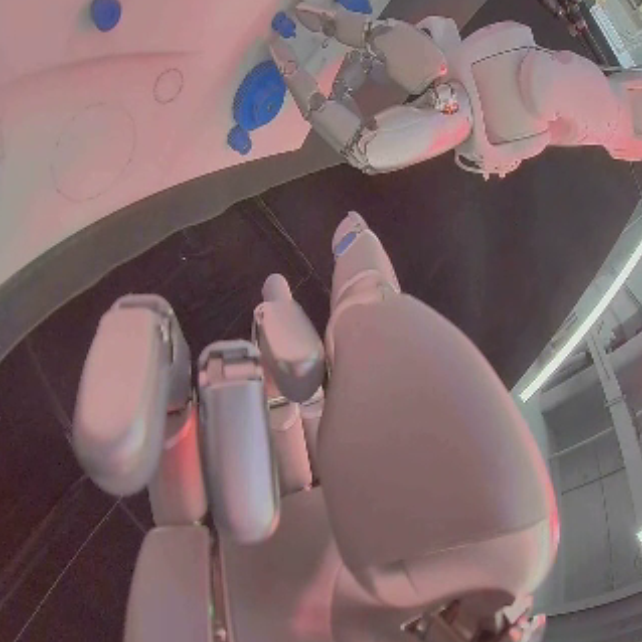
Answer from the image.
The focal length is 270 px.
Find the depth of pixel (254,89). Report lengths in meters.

0.209 m

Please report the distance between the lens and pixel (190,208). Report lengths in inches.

11.5 in

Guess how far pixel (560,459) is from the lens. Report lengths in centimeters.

196.2 cm

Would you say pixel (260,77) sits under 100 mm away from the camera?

no

